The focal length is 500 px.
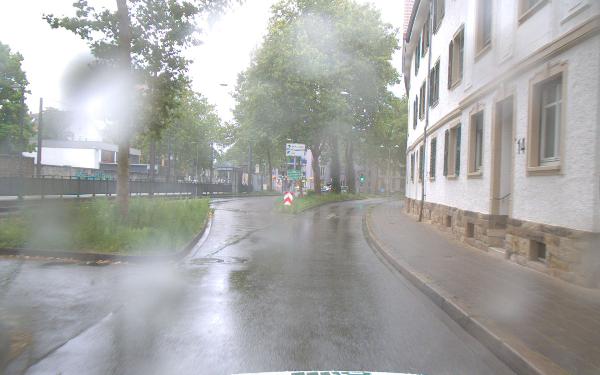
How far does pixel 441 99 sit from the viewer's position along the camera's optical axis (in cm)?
1980

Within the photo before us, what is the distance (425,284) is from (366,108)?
45937 millimetres

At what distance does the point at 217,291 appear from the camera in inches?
284

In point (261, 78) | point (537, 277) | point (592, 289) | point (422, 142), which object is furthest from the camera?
point (261, 78)

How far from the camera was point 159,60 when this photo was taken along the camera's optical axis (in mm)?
14935

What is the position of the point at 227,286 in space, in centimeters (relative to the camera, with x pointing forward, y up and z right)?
(760, -146, -116)

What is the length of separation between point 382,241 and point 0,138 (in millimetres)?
37047

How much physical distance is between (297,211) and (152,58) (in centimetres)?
1637

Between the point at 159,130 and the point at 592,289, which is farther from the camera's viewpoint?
the point at 159,130

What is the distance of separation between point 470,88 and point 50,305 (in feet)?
39.3

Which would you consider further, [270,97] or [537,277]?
[270,97]

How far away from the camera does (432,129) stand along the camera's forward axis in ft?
69.4

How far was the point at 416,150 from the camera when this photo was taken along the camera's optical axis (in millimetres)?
27470

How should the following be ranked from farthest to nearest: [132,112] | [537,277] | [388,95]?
1. [388,95]
2. [132,112]
3. [537,277]

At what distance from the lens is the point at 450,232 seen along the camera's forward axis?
1640 centimetres

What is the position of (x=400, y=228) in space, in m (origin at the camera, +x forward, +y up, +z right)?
(18.49, -1.52, 3.52)

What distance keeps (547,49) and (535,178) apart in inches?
89.2

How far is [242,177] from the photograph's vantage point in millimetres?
30011

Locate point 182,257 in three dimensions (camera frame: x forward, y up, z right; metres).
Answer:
(10.43, -1.45, -2.53)

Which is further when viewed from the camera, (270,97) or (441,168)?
(270,97)

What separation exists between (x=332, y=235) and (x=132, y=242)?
26.0 meters

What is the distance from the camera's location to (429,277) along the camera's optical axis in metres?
8.10

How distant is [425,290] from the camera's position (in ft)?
25.3
